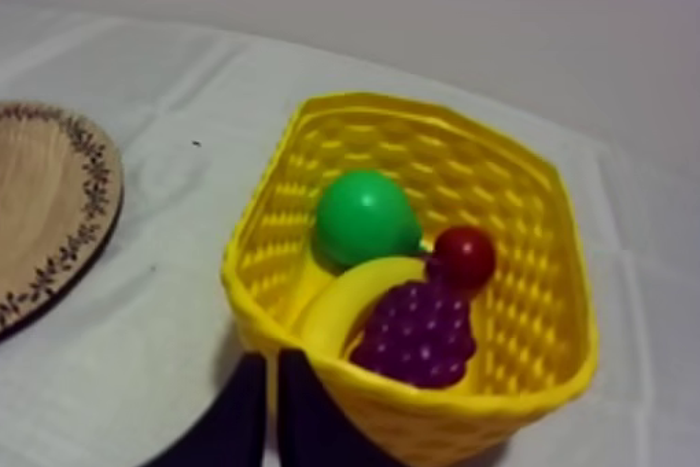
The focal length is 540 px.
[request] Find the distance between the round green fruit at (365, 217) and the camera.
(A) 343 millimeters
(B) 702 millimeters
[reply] A
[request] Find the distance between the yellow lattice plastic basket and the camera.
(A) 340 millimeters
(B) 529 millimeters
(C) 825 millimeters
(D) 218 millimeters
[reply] A
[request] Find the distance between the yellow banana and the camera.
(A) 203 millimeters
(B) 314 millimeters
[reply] B
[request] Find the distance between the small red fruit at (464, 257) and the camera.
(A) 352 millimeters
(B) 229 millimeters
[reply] A
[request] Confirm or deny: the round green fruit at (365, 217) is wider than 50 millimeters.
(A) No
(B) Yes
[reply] B
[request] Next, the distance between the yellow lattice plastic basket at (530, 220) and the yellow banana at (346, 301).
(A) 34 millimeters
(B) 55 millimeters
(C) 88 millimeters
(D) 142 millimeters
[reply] D
